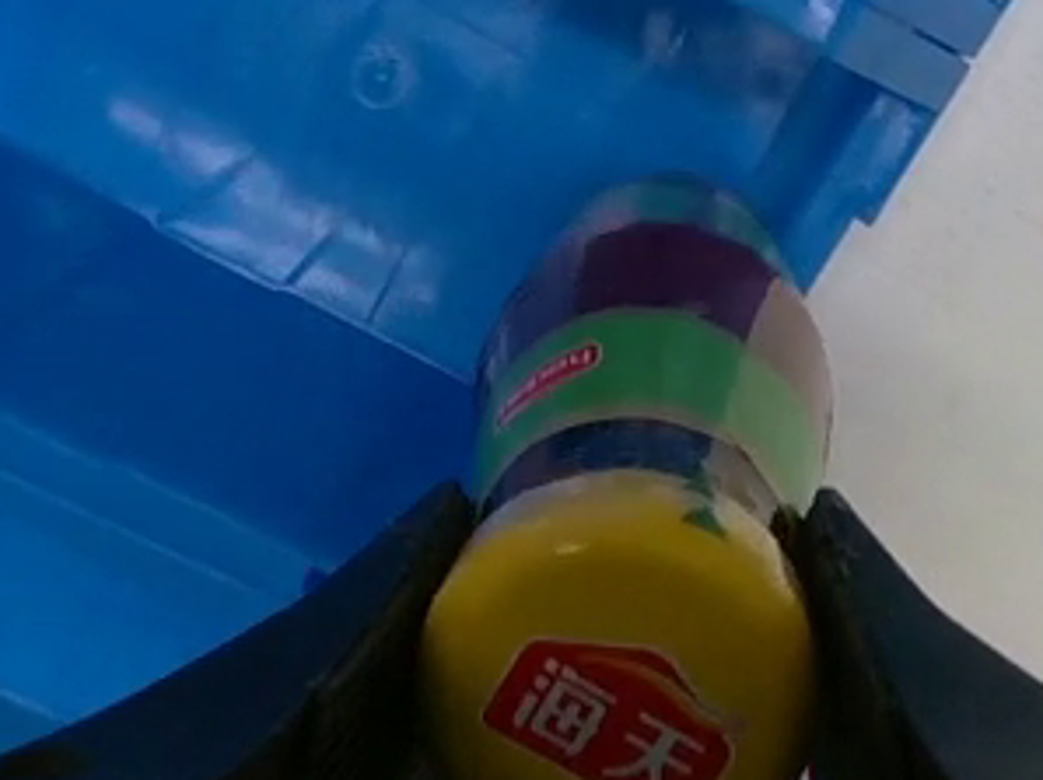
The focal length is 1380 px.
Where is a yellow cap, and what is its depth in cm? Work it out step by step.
Location: (614, 631)
Edge pixels: (421, 673), (813, 673)
Span in pixels = 813 - 421 = 392 px
True span ≈ 3.1 cm
Distance = focal length × true span / span in pixels = 1380 × 3.1 / 392 = 10.9 cm
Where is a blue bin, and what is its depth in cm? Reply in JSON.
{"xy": [92, 113], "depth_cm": 34.0}
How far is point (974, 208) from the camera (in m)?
0.353
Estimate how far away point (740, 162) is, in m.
0.345
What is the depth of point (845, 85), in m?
0.308
